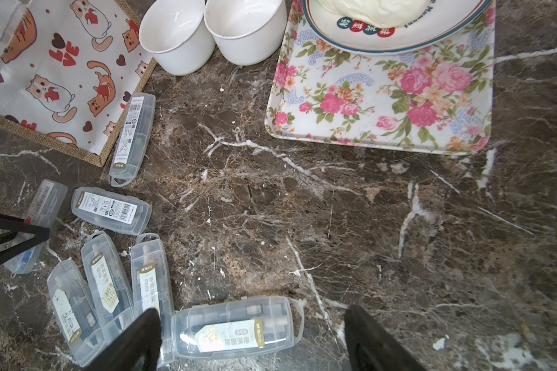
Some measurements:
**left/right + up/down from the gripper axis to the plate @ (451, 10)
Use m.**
0.207 metres right, then 0.143 metres up

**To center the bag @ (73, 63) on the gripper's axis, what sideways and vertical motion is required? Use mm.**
232 millimetres left, then 98 millimetres up

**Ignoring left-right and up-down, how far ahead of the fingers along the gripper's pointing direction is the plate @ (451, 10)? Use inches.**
Approximately 9.0 inches

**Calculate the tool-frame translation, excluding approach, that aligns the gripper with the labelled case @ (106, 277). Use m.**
0.185 metres left, then 0.127 metres down

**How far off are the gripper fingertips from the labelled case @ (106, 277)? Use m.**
Approximately 0.267 metres

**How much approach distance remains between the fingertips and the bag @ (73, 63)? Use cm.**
Approximately 26.0 centimetres

